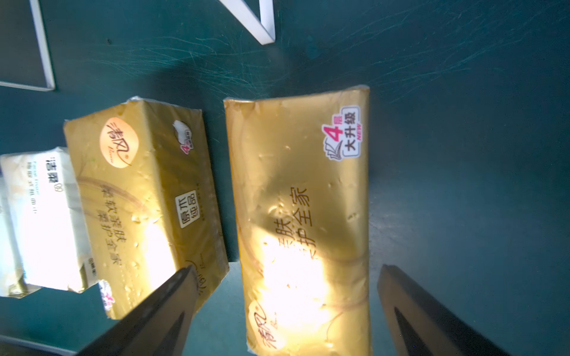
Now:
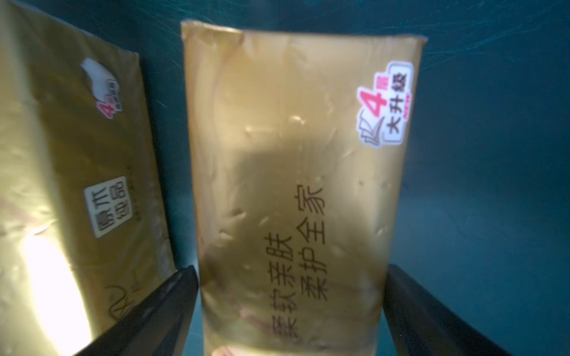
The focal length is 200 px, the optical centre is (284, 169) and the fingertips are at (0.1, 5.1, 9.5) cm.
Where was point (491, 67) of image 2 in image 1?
[478, 79]
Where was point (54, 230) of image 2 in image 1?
[161, 221]
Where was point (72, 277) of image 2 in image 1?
[169, 250]
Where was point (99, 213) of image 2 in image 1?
[182, 212]
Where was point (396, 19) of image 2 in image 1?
[382, 55]
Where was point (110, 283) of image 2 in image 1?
[188, 259]
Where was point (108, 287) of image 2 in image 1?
[187, 261]
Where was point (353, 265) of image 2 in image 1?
[334, 241]
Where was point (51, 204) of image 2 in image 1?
[160, 206]
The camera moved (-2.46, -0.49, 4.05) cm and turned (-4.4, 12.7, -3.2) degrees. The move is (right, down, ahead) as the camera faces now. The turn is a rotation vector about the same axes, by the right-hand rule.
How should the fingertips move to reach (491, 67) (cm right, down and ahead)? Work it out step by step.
Match in image 1: (478, 79)
Lens distortion: small
Corrected for the turn = (478, 79) rotated by (4.4, -12.7, 3.2) degrees = (415, 85)
Parallax in x = 415 − 491 = -76 px
Pixels from centre = 415 − 284 = 131 px
Depth = (focal length × move right − pixels from centre × move ahead) ÷ parallax = (200 × (-2.46) − 131 × 4.05) ÷ (-76) = (-492 − 530.55) ÷ (-76) = -1022.55 ÷ (-76) = 13.5 cm
Right of the camera ≈ 14.0 cm
Down from the camera ≈ -6.4 cm
Offset = (right, down, depth) − fingertips = (14.0, -6.4, 13.5) − (0.1, 5.1, 9.5) = (13.9, -11.5, 4.0) cm
Would closing now pinch that exact spot? no
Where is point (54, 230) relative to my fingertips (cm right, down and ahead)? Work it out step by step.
Match in image 1: (161, 221)
Lens distortion: small
Corrected for the turn = (161, 221) rotated by (4.4, -12.7, 3.2) degrees = (89, 204)
Parallax in x = 89 − 54 = 35 px
Pixels from centre = 89 − 284 = -195 px
Depth = (focal length × move right − pixels from centre × move ahead) ÷ parallax = (200 × (-2.46) − (-195) × 4.05) ÷ 35 = (-492 − (-789.75)) ÷ 35 = 297.75 ÷ 35 = 8.5 cm
Right of the camera ≈ -9.8 cm
Down from the camera ≈ 2.4 cm
Offset = (right, down, depth) − fingertips = (-9.8, 2.4, 8.5) − (0.1, 5.1, 9.5) = (-9.9, -2.7, -1.0) cm
Would closing now pinch that exact spot? no
